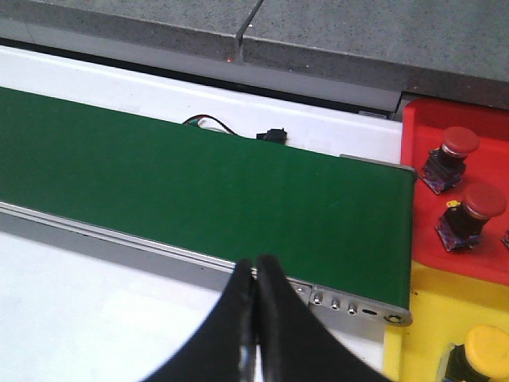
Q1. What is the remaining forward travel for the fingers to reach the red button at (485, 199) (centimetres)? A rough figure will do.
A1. 24

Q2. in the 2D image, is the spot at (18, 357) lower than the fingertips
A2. yes

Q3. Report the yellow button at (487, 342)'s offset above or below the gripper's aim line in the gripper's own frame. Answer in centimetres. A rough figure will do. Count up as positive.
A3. -14

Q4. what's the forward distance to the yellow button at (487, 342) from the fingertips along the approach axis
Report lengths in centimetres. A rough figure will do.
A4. 13

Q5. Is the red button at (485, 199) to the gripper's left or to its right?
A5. right

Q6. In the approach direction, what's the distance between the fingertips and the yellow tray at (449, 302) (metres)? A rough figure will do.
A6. 0.22

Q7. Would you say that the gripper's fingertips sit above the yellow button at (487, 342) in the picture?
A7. yes

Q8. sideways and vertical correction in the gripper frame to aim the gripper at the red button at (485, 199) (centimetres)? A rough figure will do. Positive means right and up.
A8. 21, -7

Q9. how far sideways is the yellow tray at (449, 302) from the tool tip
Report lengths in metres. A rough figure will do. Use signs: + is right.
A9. 0.19

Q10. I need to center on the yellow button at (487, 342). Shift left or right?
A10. right

